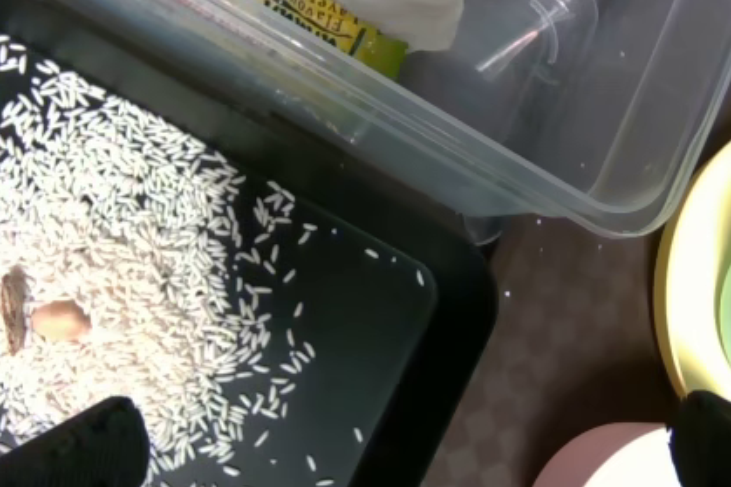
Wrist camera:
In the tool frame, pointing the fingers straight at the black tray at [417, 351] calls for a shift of 1 cm right and 8 cm down.
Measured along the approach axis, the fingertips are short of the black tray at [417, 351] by 12 cm.
